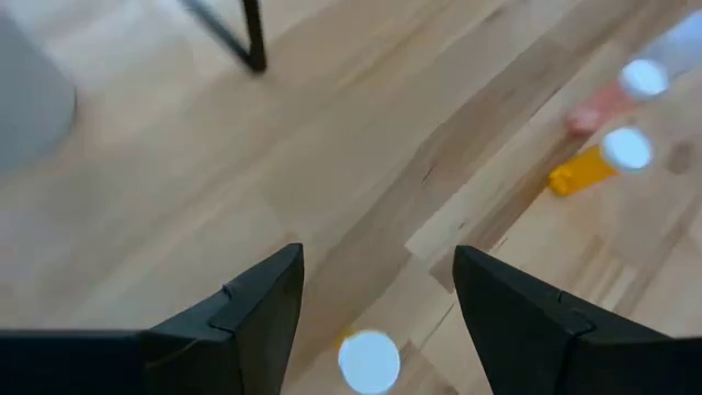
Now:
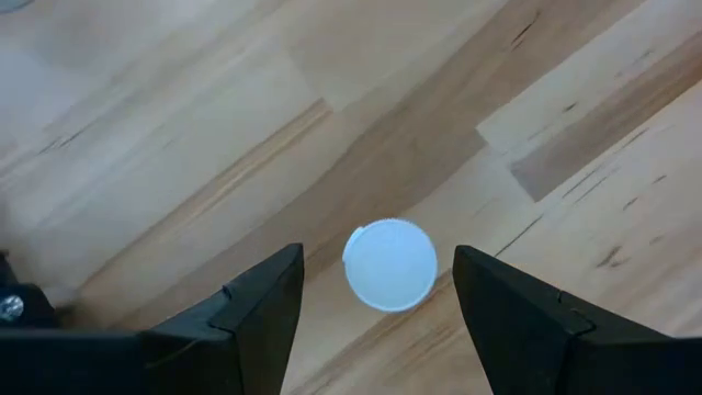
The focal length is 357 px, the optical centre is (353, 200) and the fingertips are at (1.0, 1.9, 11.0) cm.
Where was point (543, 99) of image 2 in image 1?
[445, 221]
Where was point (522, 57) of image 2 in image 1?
[430, 193]
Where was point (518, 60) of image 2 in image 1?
[426, 196]
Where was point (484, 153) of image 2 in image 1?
[411, 263]
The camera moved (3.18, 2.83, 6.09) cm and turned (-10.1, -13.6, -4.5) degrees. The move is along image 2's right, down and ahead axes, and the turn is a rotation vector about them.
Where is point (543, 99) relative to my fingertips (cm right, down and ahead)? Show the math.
In image 1: (445, 221)
Lens distortion: small
Corrected for the turn = (445, 221) rotated by (10.1, 13.6, 4.5) degrees = (544, 168)
Shift in y = 168 - 99 = 69 px
Pixels from centre = 168 - 200 = -32 px
Depth = (focal length * move down - pixels from centre * move ahead) / shift = (357 * 2.83 - (-32) * 6.09) / 69 = (1010.31 - (-194.88)) / 69 = 1205.19 / 69 = 17.5 cm
Right of the camera: about 9.5 cm
Down from the camera: about -5.0 cm
Offset = (right, down, depth) - fingertips = (9.5, -5.0, 17.5) - (1.0, 1.9, 11.0) = (8.5, -6.9, 6.5) cm
If I closed now, would that point be between the fingertips? no
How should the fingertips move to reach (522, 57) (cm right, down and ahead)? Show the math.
In image 1: (430, 193)
Lens distortion: small
Corrected for the turn = (430, 193) rotated by (10.1, 13.6, 4.5) degrees = (531, 136)
Shift in y = 136 - 57 = 79 px
Pixels from centre = 136 - 200 = -64 px
Depth = (focal length * move down - pixels from centre * move ahead) / shift = (357 * 2.83 - (-64) * 6.09) / 79 = (1010.31 - (-389.76)) / 79 = 1400.07 / 79 = 17.7 cm
Right of the camera: about 8.5 cm
Down from the camera: about -7.2 cm
Offset = (right, down, depth) - fingertips = (8.5, -7.2, 17.7) - (1.0, 1.9, 11.0) = (7.5, -9.1, 6.7) cm
If I closed now, would that point be between the fingertips? no
